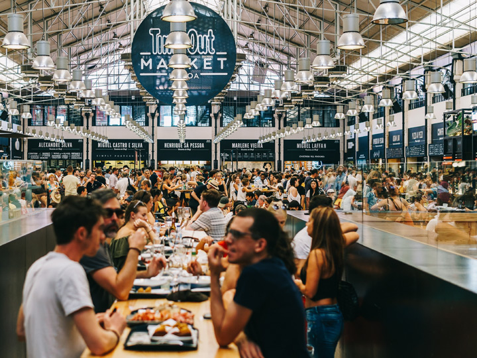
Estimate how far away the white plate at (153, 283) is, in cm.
392.0
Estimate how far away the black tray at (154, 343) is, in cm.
270.9
